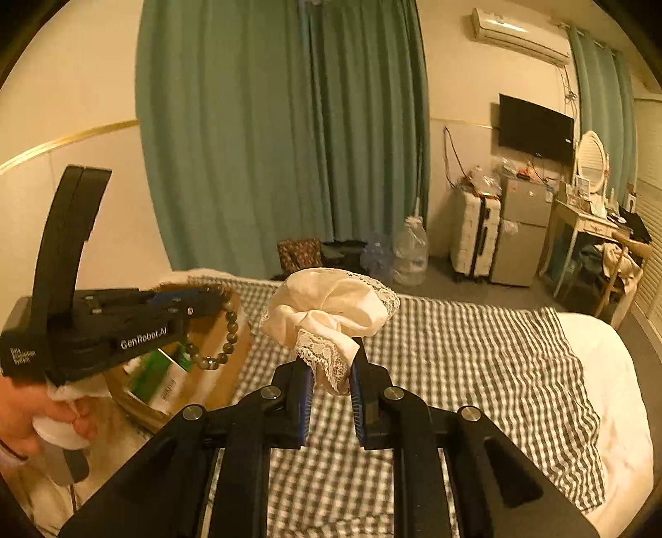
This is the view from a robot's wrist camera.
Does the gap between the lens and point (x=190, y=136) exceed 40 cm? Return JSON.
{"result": true}

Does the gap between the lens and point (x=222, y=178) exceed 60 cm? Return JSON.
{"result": true}

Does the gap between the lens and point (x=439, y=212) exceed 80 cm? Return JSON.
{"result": true}

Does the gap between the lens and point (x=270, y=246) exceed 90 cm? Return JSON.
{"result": true}

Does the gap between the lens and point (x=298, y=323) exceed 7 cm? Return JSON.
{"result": true}

